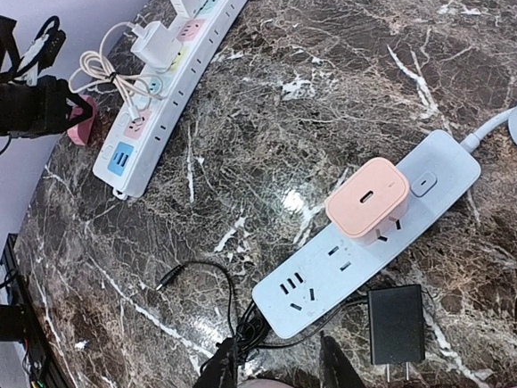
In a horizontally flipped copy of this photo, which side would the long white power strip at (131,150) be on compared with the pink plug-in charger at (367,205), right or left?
right
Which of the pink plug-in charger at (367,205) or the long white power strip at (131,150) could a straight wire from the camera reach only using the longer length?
the long white power strip
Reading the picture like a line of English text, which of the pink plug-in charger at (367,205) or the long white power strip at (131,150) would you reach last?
the pink plug-in charger
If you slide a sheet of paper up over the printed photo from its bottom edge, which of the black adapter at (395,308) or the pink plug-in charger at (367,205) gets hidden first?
the black adapter
